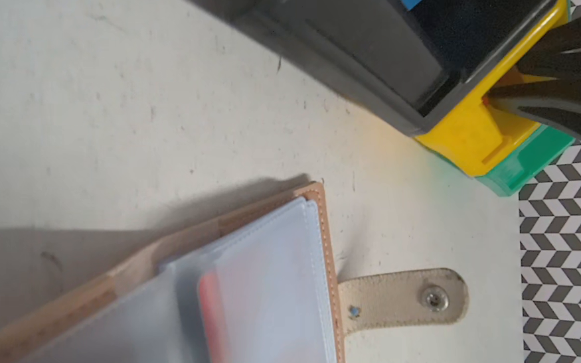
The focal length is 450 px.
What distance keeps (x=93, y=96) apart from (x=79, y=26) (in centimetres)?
1.3

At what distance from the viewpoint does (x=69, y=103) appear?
0.083 metres

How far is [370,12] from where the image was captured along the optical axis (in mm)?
117

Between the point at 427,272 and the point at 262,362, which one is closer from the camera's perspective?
the point at 262,362

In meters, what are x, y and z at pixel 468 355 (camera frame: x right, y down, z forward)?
(0.148, 0.139, 0.395)

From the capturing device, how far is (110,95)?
91 millimetres

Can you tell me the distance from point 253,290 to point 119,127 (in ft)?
0.193

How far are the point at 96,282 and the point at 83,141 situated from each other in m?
0.028

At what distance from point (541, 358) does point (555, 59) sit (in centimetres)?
67.9

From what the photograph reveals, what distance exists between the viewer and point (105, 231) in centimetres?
9.0

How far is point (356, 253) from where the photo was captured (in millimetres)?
206

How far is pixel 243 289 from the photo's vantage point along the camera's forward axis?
0.123 metres

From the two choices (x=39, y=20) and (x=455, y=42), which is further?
(x=455, y=42)

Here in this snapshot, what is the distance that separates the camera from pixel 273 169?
0.148 meters

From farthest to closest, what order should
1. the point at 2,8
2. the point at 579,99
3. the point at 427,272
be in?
1. the point at 579,99
2. the point at 427,272
3. the point at 2,8

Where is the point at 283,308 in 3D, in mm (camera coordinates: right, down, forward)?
(-3, 38, 141)

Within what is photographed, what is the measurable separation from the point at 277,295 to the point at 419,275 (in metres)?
0.069

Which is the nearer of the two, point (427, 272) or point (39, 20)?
point (39, 20)

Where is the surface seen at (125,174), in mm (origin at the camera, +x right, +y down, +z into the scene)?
(-36, -1, 95)

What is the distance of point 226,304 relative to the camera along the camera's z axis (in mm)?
116

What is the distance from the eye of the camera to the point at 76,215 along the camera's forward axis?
0.084 metres

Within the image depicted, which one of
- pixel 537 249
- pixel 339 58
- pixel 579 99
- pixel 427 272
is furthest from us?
pixel 537 249

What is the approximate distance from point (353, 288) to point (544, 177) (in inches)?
27.80
